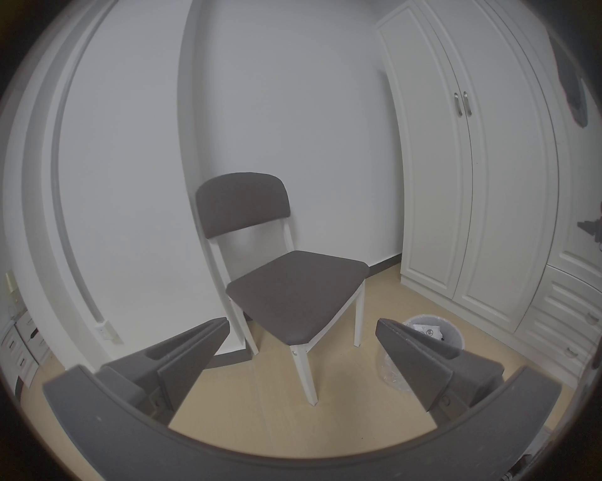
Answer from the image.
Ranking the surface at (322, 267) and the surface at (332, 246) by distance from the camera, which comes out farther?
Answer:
The surface at (332, 246)
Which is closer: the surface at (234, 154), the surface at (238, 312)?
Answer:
The surface at (238, 312)
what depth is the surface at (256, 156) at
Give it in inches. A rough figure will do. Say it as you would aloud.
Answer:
Twenty-eight inches
